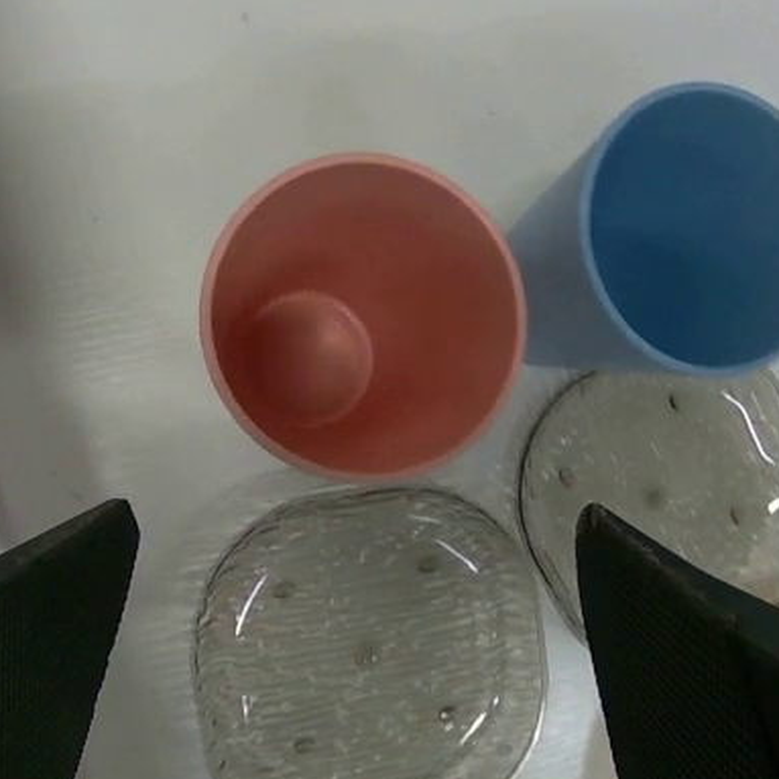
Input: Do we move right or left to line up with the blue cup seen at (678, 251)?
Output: right
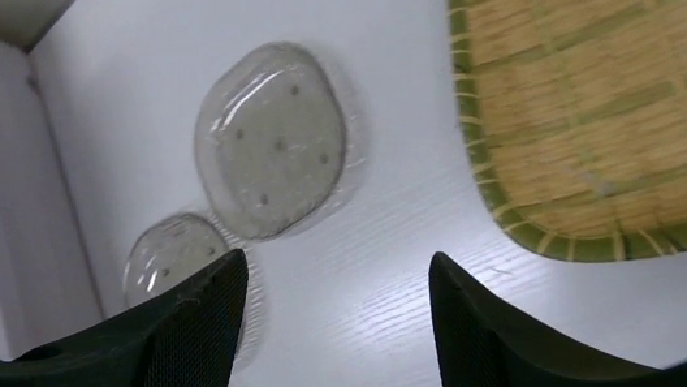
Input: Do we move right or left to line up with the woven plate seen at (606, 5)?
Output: right
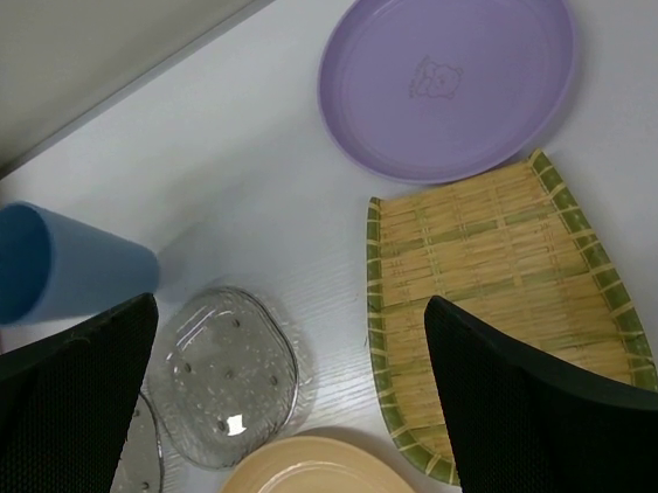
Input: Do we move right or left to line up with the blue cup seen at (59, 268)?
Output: left
